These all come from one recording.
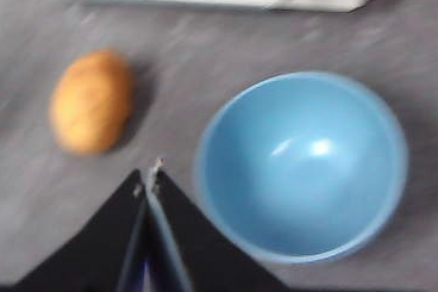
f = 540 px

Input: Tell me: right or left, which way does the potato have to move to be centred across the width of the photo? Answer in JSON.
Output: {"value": "right"}
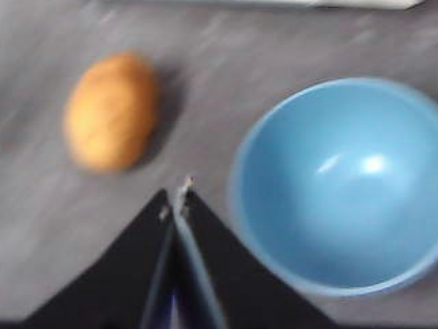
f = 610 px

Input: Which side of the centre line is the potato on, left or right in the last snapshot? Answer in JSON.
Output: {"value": "left"}
